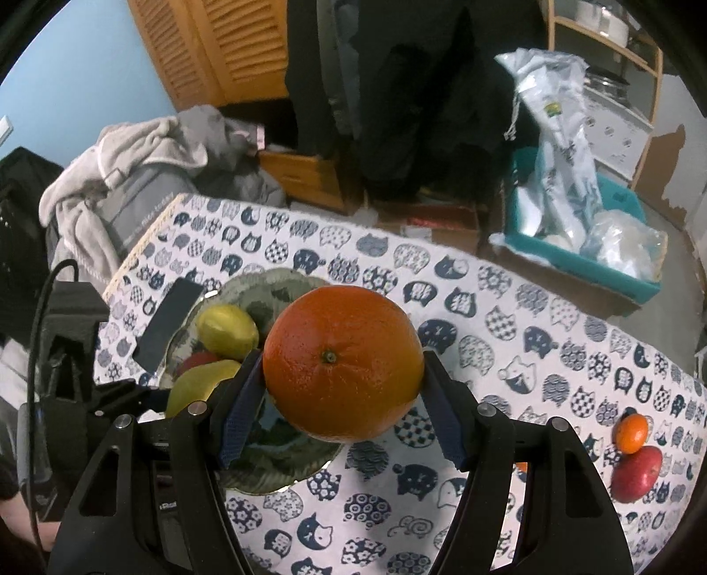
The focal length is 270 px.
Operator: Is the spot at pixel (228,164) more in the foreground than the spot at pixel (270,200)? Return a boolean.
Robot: true
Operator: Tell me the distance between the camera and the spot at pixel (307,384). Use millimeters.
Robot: roughly 89 mm
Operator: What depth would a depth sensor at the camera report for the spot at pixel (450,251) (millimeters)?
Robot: roughly 309 mm
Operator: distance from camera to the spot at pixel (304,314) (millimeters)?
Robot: roughly 102 mm
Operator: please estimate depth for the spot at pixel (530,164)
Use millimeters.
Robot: roughly 399 mm
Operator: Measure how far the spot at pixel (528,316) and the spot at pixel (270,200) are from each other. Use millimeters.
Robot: roughly 852 mm
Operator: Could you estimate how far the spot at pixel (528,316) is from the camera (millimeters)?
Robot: roughly 250 mm
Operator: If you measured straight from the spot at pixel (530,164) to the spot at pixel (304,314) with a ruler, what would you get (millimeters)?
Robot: roughly 545 mm
